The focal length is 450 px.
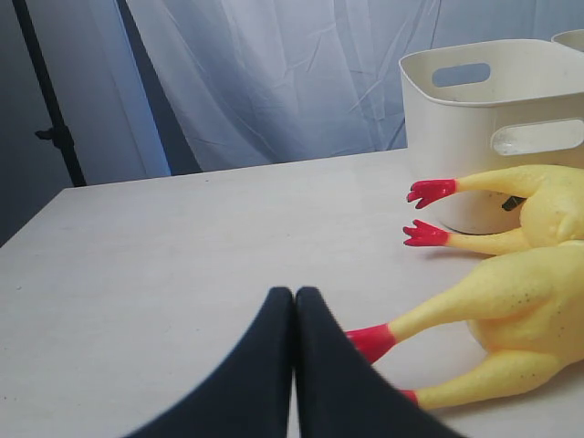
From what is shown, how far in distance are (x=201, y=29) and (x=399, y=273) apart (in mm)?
608

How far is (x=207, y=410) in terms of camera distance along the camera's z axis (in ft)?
0.211

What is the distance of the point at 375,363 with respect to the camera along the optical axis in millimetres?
340

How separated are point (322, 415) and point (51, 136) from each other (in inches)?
33.72

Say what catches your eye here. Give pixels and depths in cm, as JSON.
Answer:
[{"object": "dark stand", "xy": [54, 136], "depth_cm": 79.4}]

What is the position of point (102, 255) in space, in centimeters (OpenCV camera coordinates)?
(-22.2, 6.8, 53.5)

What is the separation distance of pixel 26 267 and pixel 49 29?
62.4 cm

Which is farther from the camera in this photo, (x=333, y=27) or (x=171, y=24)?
(x=171, y=24)

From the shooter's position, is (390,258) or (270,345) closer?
(270,345)

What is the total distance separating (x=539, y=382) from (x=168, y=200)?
49.8cm

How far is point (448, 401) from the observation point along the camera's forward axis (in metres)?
0.289

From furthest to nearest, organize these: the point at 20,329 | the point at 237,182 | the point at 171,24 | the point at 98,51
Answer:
the point at 98,51
the point at 171,24
the point at 237,182
the point at 20,329

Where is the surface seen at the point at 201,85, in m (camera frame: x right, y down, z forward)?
(-0.179, -0.227, 0.901)

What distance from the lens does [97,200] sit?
26.63 inches

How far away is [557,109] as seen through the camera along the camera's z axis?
1.238 feet

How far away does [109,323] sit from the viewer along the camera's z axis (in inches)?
16.74

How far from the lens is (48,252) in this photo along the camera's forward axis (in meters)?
0.559

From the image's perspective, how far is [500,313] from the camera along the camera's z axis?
278 millimetres
